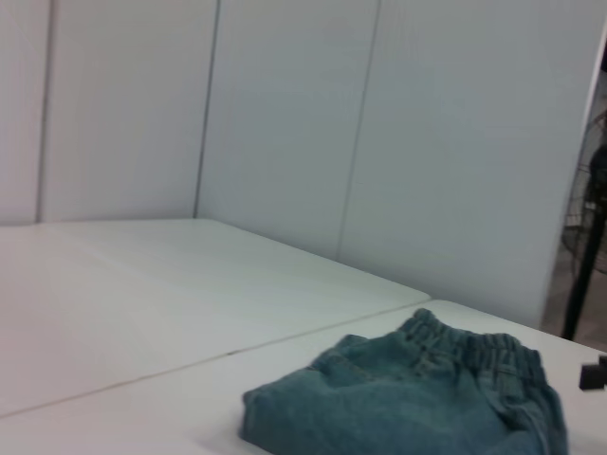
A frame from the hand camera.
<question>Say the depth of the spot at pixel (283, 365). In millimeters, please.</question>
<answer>Maybe 604 mm.</answer>
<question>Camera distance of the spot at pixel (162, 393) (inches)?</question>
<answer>About 20.0 in.</answer>
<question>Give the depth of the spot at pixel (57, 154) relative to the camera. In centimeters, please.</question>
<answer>Around 107.6 cm.</answer>
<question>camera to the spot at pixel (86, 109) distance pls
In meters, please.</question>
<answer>I'd estimate 1.099 m.</answer>
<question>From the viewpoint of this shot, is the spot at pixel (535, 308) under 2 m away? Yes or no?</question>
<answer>Yes</answer>
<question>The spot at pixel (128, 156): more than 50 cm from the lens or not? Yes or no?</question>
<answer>Yes</answer>
